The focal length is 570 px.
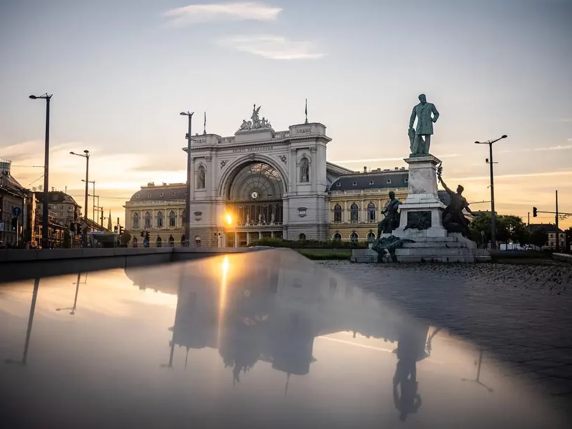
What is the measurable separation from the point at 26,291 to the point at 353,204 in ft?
248

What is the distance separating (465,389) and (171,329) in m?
1.21

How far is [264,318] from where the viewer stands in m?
2.82

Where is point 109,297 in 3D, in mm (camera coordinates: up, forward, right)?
(-432, 2986, -922)

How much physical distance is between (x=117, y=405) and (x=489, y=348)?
435cm

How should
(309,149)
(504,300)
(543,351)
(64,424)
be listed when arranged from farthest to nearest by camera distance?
1. (309,149)
2. (504,300)
3. (543,351)
4. (64,424)

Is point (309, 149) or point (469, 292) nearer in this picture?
point (469, 292)

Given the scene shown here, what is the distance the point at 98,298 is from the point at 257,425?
1573 mm

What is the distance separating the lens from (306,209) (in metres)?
75.5

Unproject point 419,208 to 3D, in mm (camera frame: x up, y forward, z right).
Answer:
(288, 29031, 6808)

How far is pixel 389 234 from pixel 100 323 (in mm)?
27996

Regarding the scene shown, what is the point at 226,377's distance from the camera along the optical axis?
192cm

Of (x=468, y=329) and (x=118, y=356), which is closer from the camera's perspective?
(x=118, y=356)

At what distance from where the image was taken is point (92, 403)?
160 cm

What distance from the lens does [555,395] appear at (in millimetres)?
3326

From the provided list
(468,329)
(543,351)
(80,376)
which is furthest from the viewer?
(468,329)

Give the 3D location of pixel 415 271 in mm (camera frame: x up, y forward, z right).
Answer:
(-1830, 18156, 4125)

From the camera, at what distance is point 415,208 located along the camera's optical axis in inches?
1149

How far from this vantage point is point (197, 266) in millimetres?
4934

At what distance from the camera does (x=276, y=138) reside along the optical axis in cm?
7844

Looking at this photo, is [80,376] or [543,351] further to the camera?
[543,351]

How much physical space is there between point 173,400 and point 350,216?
7680 cm

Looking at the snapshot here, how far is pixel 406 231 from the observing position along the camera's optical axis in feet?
96.5
